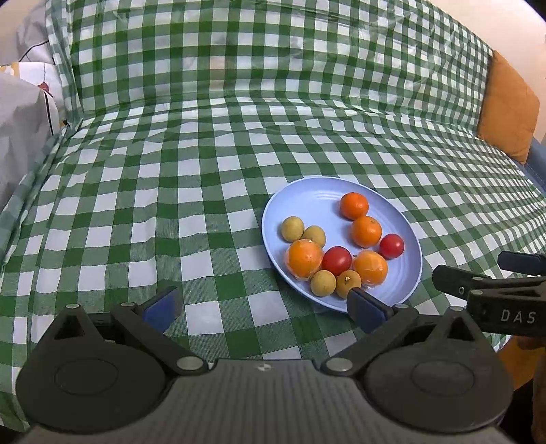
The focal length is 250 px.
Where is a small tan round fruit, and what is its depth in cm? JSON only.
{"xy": [323, 281], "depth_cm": 23.8}
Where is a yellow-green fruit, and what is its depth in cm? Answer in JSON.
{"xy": [292, 227], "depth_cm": 28.0}
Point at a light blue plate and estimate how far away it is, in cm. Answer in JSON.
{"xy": [311, 199], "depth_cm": 33.6}
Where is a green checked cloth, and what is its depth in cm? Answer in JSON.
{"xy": [198, 107], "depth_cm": 48.4}
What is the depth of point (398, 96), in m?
0.610
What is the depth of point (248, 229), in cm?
29.9
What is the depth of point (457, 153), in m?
0.565
